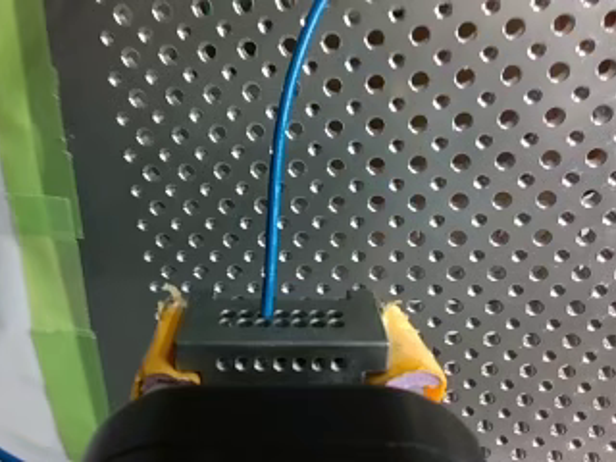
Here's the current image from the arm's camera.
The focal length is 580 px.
(1) What is the range offset of the spot at pixel (110, 364) behind the spot at pixel (272, 326) (centimetres)? Format: JSON
Solution: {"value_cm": 25.3}
(2) Measured from the camera, is the black connector block at pixel (282, 326) farther than the spot at pixel (353, 54)? Format: JSON
Solution: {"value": false}
(3) Please compute the straight-line distance between the spot at pixel (110, 364) and the black connector block at pixel (282, 326). [centimetres] Format: JSON
Solution: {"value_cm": 28.8}
(4) What is the Euclidean distance between the spot at pixel (83, 120) and the spot at pixel (27, 54) (centimetres)? Format: JSON
Solution: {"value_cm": 4.2}
(5) Give the depth of the spot at pixel (16, 156) relative to the camera. [centimetres] Format: JSON
Solution: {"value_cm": 31.7}
(6) What is the distance between the camera and the spot at pixel (572, 205) (centimetres)? Format: JSON
Solution: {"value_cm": 29.0}
(7) I'd like the distance from the camera to the spot at pixel (27, 54). [centimetres] Format: JSON
Solution: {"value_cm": 29.4}
